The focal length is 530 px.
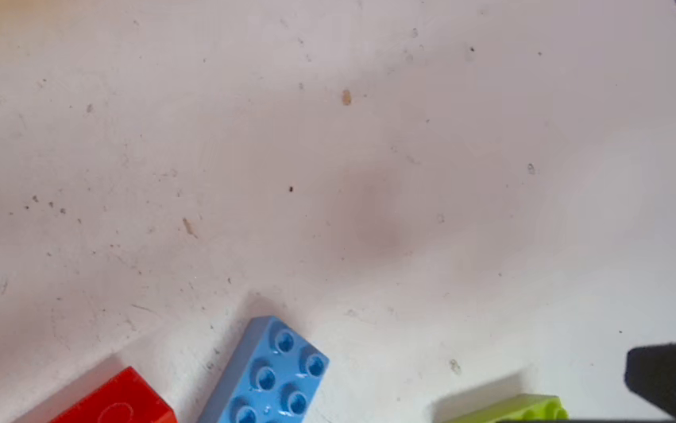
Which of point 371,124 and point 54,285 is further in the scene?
point 371,124

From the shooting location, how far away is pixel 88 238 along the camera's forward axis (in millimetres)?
194

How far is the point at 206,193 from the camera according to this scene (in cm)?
22.9

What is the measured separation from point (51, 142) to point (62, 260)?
45mm

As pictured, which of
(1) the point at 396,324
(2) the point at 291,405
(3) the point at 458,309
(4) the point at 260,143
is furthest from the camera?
(3) the point at 458,309

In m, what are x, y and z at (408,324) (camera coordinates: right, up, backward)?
(0.031, -0.052, -0.279)

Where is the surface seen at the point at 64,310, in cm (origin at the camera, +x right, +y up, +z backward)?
(-10.2, -3.5, -18.2)

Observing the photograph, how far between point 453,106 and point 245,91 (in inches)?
5.00

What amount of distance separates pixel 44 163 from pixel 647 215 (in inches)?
14.47

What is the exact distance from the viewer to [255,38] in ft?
0.862

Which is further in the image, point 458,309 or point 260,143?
point 458,309

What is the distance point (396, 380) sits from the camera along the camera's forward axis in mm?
267

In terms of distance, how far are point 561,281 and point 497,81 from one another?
0.112 meters

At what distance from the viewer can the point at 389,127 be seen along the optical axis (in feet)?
0.983

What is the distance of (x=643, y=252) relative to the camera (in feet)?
1.304

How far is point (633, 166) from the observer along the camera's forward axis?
16.18 inches

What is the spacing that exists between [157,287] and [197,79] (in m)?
0.091

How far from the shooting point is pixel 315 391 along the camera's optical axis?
0.219 metres

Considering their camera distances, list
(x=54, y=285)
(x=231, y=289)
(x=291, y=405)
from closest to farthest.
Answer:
(x=54, y=285)
(x=291, y=405)
(x=231, y=289)

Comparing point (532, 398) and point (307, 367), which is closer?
point (307, 367)

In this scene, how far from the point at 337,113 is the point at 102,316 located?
5.94 inches

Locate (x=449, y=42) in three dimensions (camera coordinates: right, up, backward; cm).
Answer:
(5.6, 8.7, -34.0)

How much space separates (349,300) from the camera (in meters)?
0.261
